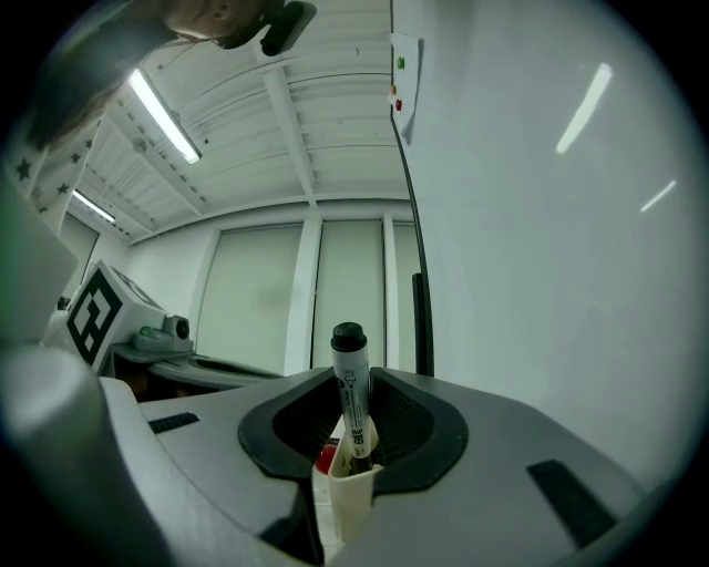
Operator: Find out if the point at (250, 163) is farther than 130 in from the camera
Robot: No
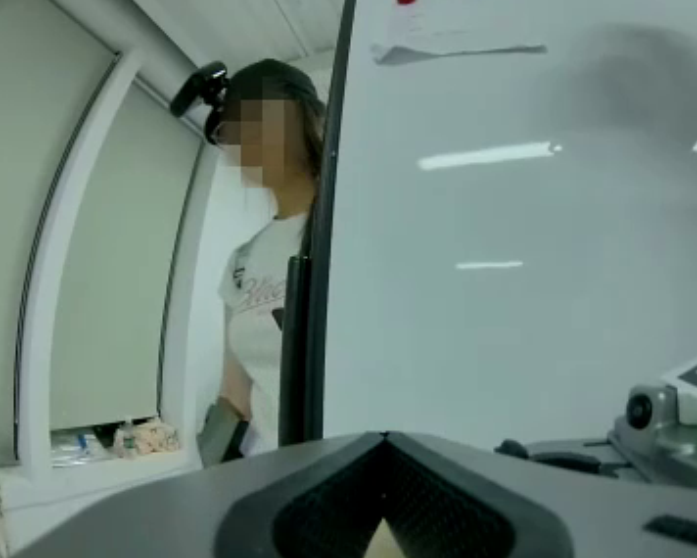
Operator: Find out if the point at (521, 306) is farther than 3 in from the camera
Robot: Yes
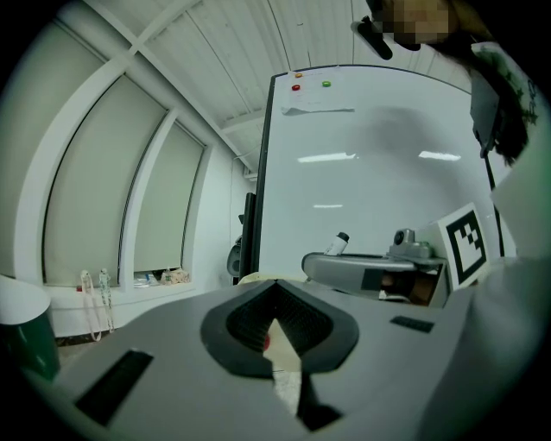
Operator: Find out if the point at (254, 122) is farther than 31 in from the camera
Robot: Yes
